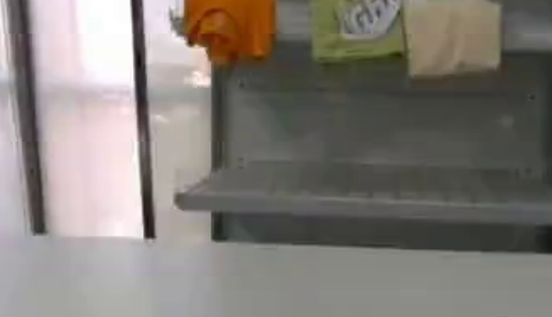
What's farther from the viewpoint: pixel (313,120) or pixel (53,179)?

Pixel (53,179)

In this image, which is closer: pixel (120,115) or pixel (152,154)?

Pixel (152,154)

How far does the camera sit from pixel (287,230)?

About 1.57 meters

